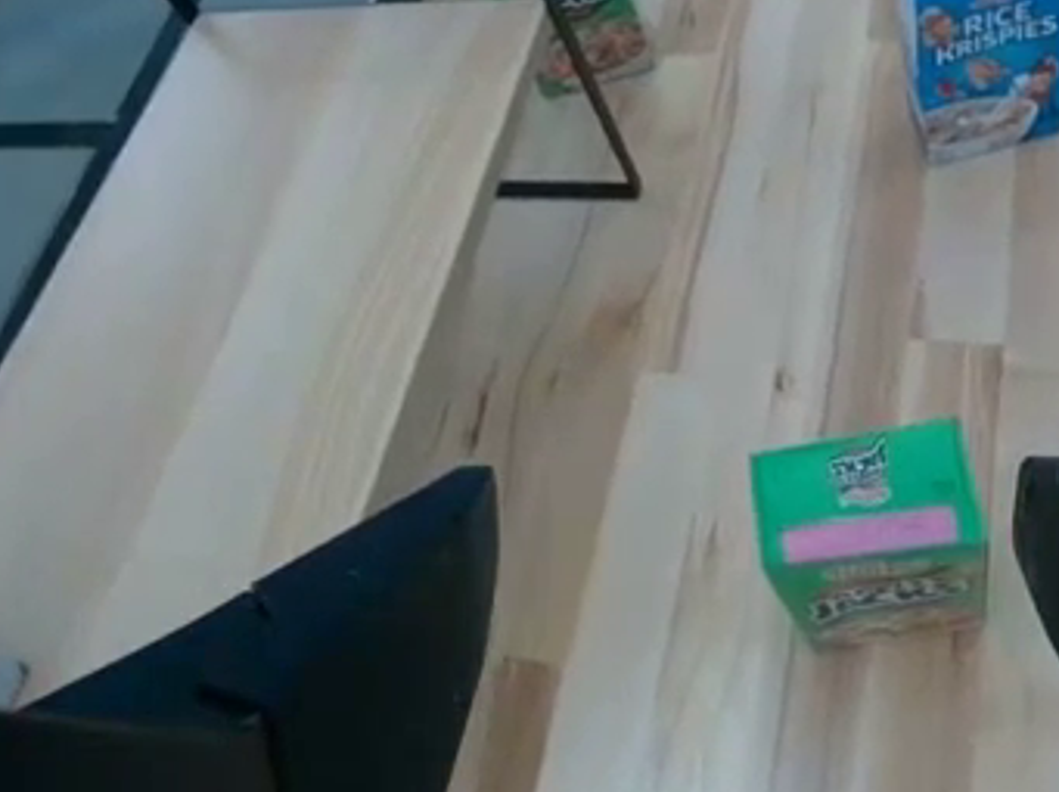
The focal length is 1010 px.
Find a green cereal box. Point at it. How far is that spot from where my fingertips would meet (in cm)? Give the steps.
Where the fingertips would meet: at (754, 511), depth ≈ 11.0 cm
Green cereal box: at (868, 532), depth ≈ 32.1 cm
Forward = object depth - fingertip depth = 32.1 - 11.0 = 21.1 cm
Right of the fingertips ≈ 5.6 cm
Down from the fingertips ≈ 4.4 cm
Total distance = sqrt(forward^2 + right^2 + down^2) = sqrt(21.1^2 + 5.6^2 + 4.4^2) = 22.3 cm
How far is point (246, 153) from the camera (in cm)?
44.8
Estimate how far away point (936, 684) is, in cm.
40.8
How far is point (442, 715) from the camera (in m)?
0.088
